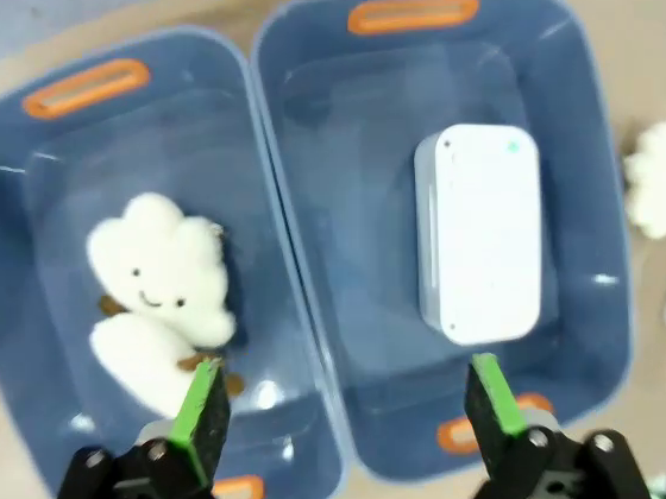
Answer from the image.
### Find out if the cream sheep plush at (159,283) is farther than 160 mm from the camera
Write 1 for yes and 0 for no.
1

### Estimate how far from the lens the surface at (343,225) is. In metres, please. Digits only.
0.291

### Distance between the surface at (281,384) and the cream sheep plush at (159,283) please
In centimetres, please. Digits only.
11.9

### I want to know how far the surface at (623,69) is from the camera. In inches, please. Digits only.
12.3

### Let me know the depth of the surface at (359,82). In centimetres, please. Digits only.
28.3

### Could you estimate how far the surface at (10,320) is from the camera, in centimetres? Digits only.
22.2

